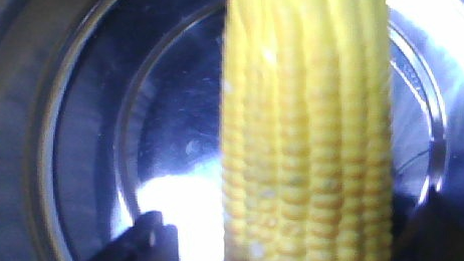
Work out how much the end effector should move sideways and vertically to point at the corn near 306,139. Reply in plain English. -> The lateral and vertical move bringing the gripper in line with the corn near 306,139 is 1 mm to the right and 25 mm up.
